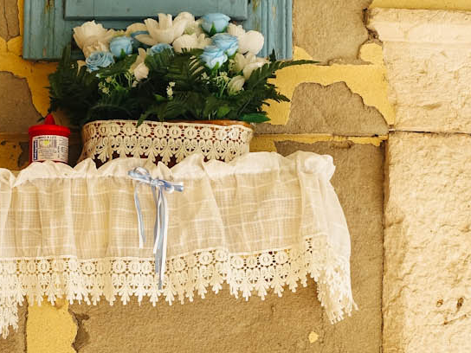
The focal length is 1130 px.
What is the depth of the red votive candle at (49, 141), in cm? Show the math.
Opposite edges: (49, 113), (49, 161)
Actual size ≈ 10.6 cm
Apparent size = 161 - 113 = 48 px
Distance from the camera = focal length * actual size / apparent size = 1130 * 10.6 / 48 = 249.5 cm
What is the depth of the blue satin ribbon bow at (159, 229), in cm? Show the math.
Opposite edges: (140, 167), (161, 291)
Actual size ≈ 25.8 cm
Apparent size = sqrt((161 - 140)^2 + (291 - 167)^2) = 126 px
Distance from the camera = focal length * actual size / apparent size = 1130 * 25.8 / 126 = 231.4 cm
